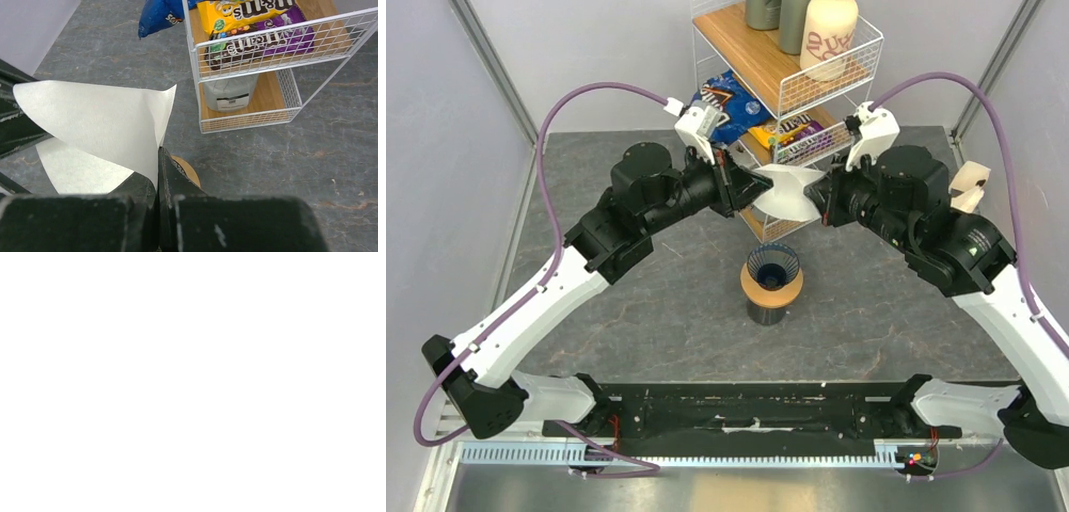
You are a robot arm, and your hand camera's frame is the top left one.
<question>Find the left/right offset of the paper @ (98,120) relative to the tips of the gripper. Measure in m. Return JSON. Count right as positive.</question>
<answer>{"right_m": -0.031}</answer>
